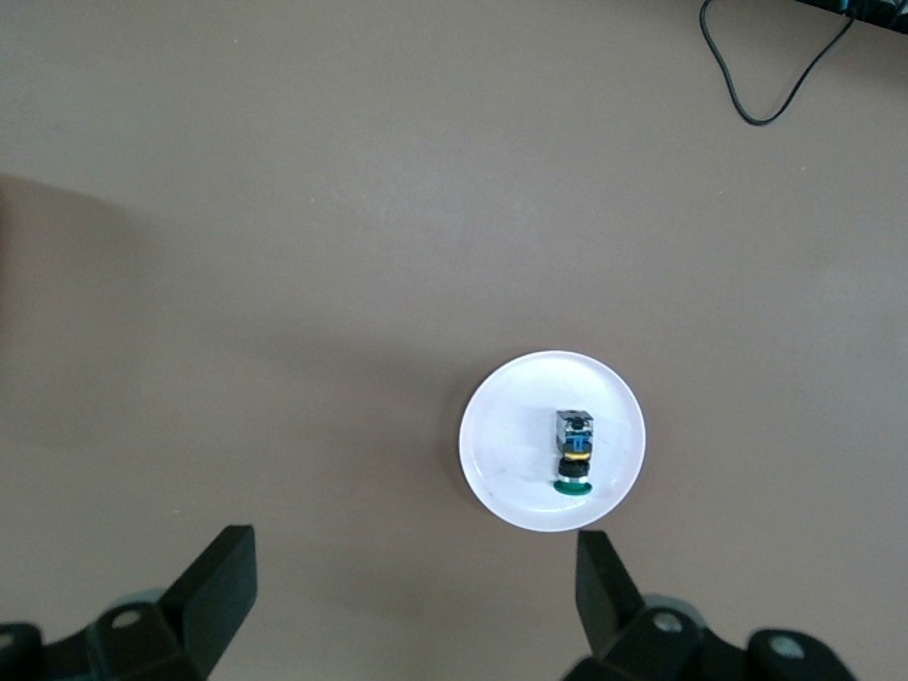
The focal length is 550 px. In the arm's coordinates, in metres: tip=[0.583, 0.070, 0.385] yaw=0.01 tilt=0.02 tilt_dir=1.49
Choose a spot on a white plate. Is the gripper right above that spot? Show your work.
White plate: at (508, 454)
Going straight down, the gripper lands at: (442, 366)
Offset right in the picture: about 0.066 m
Offset up in the picture: about -0.091 m
Picture right, in the arm's axes = (cos(yaw), sin(yaw)) = (cos(0.01), sin(0.01)) = (1.000, 0.010)
Picture up, in the arm's axes = (-sin(yaw), cos(yaw)) = (-0.010, 1.000)
Move = offset right * picture right + offset up * picture up = 0.066 * (1.000, 0.010) + (-0.091) * (-0.010, 1.000) = (0.067, -0.090) m
New position = tip + move = (0.583, 0.070) + (0.067, -0.090) = (0.650, -0.020) m
Length of the move = sqrt(0.067^2 + (-0.090)^2) = 0.112 m
Lined up (within 0.02 m)? 0.112 >= 0.02, so no
